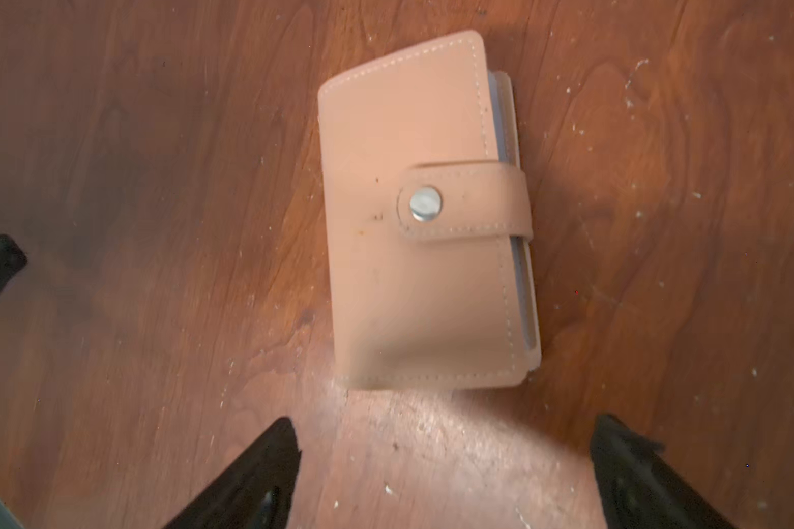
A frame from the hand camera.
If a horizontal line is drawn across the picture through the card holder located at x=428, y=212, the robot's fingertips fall below it.
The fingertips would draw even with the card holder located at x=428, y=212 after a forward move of 3.4cm.
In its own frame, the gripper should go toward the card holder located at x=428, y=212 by 0.7cm to the left and 4.9cm up.
